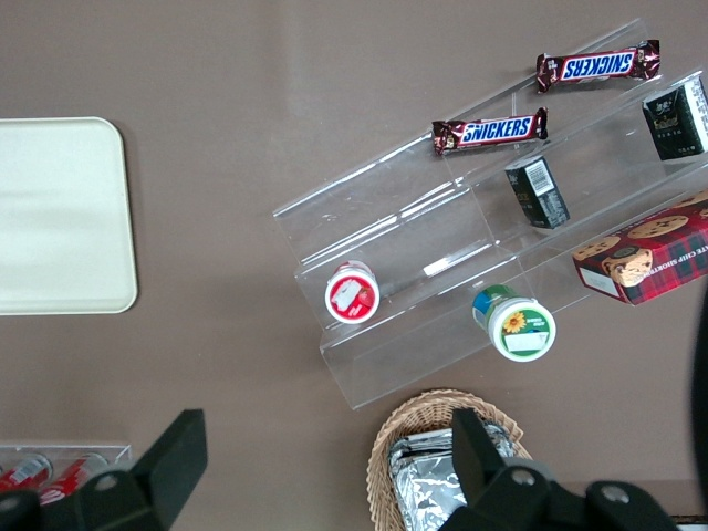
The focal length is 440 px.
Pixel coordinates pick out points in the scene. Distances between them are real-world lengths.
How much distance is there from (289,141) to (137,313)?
1.008 feet

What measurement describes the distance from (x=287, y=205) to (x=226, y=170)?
0.289 ft

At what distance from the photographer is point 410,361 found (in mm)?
548

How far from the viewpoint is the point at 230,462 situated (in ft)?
2.061

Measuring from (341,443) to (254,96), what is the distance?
0.480m

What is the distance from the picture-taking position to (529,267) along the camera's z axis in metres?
0.468

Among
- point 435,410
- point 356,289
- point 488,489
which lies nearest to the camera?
point 488,489

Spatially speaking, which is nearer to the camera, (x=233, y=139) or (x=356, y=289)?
(x=356, y=289)

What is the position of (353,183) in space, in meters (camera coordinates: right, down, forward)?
(-0.009, -0.100, 0.556)

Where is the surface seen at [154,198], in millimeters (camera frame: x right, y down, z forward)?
(-265, -82, 566)

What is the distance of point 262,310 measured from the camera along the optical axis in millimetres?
592

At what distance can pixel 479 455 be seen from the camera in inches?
4.43

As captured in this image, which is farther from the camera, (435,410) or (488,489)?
(435,410)

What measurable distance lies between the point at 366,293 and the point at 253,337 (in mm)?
252

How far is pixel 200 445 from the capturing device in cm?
13.7

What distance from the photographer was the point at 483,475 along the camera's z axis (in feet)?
0.356

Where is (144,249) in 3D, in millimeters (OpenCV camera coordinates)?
(-283, -17, 577)

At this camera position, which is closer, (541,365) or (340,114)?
(340,114)

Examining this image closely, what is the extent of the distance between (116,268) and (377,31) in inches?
17.65

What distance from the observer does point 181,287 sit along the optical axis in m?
0.585

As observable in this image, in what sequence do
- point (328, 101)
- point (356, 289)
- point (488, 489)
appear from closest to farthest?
point (488, 489) → point (356, 289) → point (328, 101)

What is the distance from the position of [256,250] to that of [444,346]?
0.270 m

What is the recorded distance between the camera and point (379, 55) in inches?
21.17
